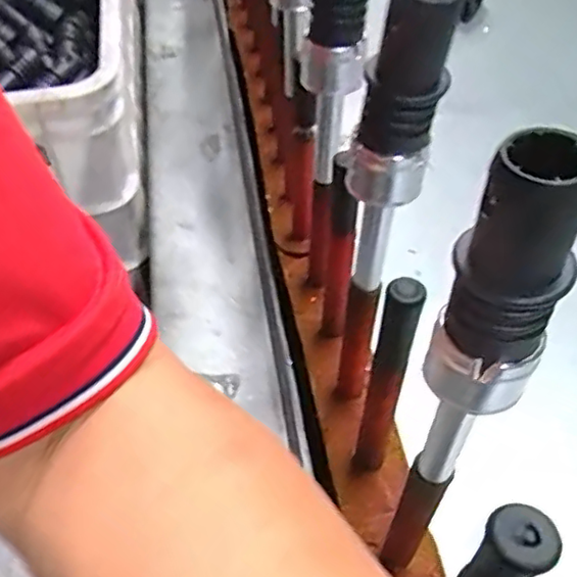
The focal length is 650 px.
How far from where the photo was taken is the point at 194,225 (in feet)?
1.850

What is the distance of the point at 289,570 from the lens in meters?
0.152

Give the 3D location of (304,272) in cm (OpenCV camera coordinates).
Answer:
(1.2, -1.1, 48.1)

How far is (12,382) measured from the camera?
185 mm

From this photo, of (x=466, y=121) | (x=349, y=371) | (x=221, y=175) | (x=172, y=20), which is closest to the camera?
(x=349, y=371)

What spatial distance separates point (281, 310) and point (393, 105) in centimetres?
25.9

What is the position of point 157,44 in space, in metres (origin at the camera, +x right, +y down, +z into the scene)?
(-0.156, -0.287, 0.791)

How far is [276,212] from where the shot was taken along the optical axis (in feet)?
1.766

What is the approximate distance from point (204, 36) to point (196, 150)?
0.250 metres

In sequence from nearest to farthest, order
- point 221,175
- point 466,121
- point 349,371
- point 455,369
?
1. point 455,369
2. point 349,371
3. point 221,175
4. point 466,121

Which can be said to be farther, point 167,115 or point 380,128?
point 167,115

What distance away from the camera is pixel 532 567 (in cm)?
19.1

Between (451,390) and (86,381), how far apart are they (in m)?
0.118

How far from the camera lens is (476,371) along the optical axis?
201mm

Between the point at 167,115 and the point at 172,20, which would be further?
the point at 172,20

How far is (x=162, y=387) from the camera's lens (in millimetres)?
216

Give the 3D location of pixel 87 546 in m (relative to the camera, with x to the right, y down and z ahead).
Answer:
(-0.057, 0.073, 0.176)

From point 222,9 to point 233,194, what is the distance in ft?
1.168

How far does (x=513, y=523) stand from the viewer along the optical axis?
200mm

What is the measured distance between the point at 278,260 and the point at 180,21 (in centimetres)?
46.1

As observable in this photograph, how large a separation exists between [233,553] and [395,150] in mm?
174

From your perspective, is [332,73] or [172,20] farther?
[172,20]

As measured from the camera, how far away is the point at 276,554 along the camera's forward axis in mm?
158
